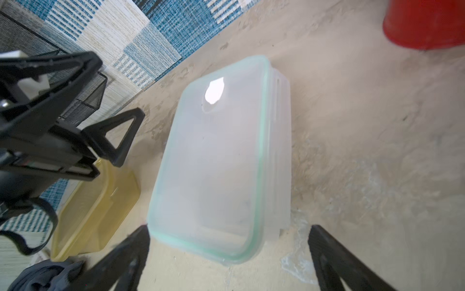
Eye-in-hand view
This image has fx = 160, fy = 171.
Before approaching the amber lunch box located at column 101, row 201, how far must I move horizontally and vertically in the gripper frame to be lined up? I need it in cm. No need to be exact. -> It's 22 cm to the left and 12 cm down in the gripper's frame.
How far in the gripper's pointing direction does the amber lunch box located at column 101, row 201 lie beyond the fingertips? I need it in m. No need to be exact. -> I'd say 0.14 m.
